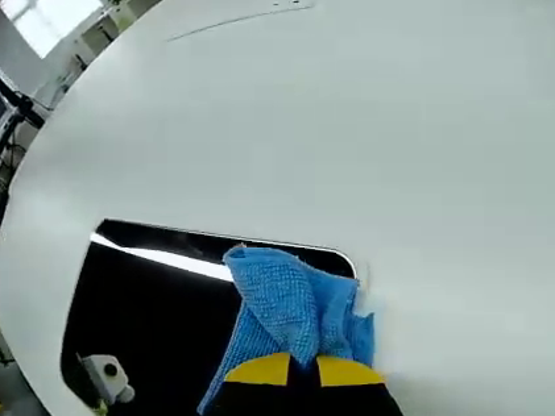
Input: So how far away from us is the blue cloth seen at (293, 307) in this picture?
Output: About 10.6 centimeters
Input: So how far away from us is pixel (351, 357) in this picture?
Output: About 10.1 centimeters
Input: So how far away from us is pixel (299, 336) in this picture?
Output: About 10.0 centimeters
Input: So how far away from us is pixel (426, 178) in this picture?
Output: About 15.4 centimeters
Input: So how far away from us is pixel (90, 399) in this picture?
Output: About 14.1 centimeters
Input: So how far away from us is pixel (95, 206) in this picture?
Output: About 24.5 centimeters
